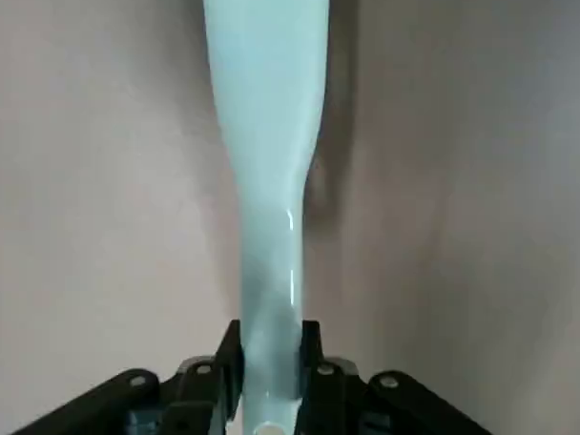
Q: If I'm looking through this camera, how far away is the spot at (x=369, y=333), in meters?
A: 0.272 m
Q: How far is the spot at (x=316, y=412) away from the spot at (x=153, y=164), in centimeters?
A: 16.4 cm
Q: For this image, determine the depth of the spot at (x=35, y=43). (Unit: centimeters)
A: 17.3 cm
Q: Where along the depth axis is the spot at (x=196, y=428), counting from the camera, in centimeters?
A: 7.7 cm
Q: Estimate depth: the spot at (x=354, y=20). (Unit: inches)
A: 6.6 in
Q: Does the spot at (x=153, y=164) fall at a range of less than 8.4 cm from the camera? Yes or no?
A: No
